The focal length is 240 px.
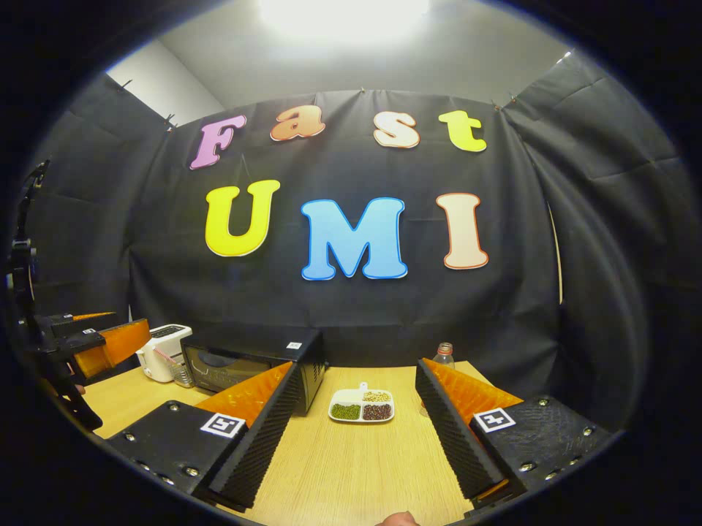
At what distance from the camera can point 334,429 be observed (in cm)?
37.8

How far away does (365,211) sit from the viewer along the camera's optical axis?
2.237 ft

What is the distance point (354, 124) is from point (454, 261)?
645 mm

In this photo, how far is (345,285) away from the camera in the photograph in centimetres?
68.8

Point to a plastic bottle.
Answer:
(442, 354)

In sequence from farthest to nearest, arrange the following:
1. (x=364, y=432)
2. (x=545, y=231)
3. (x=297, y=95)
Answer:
(x=297, y=95) > (x=545, y=231) > (x=364, y=432)

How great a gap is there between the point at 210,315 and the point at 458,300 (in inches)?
33.49

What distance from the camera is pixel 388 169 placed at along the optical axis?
27.17 inches

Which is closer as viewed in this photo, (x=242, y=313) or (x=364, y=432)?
(x=364, y=432)

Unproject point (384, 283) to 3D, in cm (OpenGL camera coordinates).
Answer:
(9.8, -6.9, -67.8)

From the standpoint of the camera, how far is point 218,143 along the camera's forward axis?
0.748 meters

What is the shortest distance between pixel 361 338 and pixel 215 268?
56.5 cm

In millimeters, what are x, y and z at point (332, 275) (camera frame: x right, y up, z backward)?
(-55, -40, -684)

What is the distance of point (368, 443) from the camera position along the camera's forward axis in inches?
12.85

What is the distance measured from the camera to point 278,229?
2.316 ft

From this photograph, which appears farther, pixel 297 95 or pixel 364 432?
pixel 297 95

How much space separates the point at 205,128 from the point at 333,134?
2.112 feet

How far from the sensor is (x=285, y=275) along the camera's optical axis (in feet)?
2.303
